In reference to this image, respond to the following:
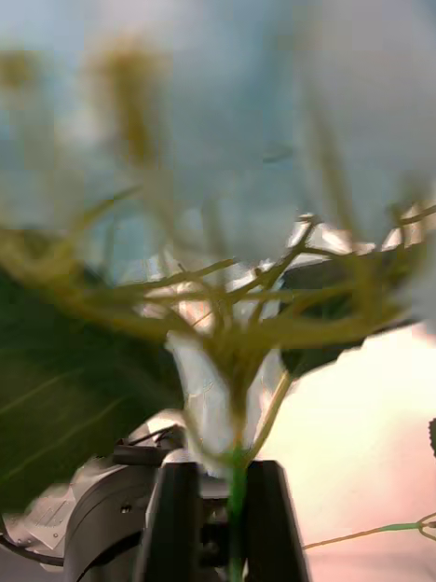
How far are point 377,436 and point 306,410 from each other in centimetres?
10.4

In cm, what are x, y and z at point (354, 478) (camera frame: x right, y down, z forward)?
(14.1, 19.4, 37.7)

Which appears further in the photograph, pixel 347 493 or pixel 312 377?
pixel 312 377

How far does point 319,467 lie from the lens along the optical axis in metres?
0.41

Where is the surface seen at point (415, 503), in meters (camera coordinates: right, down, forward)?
(0.176, 0.190, 0.326)

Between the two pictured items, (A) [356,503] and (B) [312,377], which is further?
(B) [312,377]

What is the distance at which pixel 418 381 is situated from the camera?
40.7 centimetres

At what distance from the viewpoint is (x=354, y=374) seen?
47.1 cm

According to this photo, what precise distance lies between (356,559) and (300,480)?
0.10 meters

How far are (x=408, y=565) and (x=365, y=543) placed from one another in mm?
38

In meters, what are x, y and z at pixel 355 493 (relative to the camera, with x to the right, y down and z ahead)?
(0.137, 0.203, 0.365)

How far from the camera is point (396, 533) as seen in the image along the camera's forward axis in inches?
12.56

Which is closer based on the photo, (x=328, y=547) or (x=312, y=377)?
(x=328, y=547)

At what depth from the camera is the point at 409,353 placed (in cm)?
44.2

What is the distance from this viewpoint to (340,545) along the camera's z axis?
34.0 centimetres

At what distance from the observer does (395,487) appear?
34.6cm

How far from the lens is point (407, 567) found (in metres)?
0.30

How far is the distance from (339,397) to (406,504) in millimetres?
145

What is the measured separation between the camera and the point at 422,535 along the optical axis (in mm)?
307

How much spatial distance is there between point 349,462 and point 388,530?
74 millimetres

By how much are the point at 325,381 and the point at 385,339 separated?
95mm
